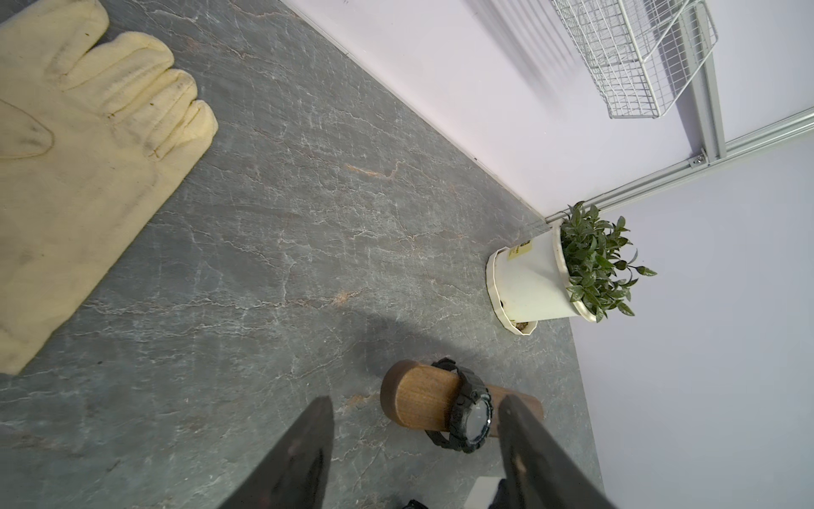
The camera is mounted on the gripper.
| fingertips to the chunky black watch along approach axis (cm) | 11 |
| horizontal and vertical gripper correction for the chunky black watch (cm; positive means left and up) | (-5, -15) |
